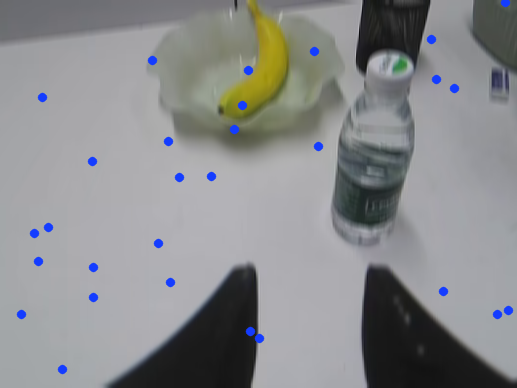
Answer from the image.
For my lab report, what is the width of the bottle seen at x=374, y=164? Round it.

Probably around 6 centimeters.

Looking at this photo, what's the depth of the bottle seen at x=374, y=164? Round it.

Looks like 36 centimeters.

